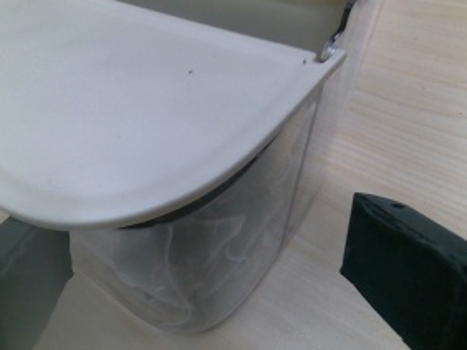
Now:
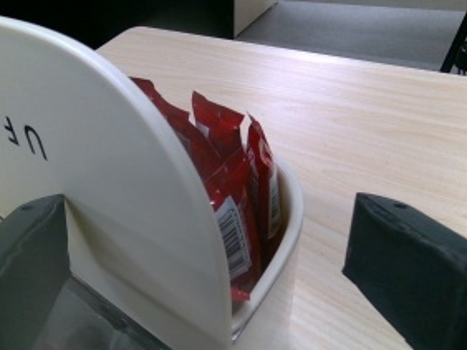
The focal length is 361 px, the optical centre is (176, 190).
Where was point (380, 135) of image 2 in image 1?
[407, 17]
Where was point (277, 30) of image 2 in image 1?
out of view
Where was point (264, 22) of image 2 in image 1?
out of view
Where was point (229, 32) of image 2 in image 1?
out of view
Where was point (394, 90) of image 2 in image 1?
out of view
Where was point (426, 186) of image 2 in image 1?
[454, 57]
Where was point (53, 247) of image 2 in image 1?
on the gripper
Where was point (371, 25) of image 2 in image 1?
out of view
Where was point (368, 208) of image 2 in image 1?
on the gripper
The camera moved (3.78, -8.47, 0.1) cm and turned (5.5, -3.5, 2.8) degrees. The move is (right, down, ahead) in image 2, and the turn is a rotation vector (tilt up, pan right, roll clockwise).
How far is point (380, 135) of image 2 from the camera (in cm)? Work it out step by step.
Same point in image 1: (407, 17)
Lens distortion: small
Without the rotation = (407, 17) rotated by (-5.5, 3.5, -2.8) degrees = (421, 40)
Parallax in y = 40 - 135 = -95 px
Pixels from centre = 40 - 190 = -150 px
Depth = (focal length * move down - pixels from centre * move ahead) / parallax = (361 * (-8.47) - (-150) * 0.1) / (-95) = (-3057.67 - (-15)) / (-95) = -3042.67 / (-95) = 32.0 cm
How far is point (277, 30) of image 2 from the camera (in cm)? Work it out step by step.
Same point in image 1: out of view, so can't triangulate
Depth ≈ 176.1 cm
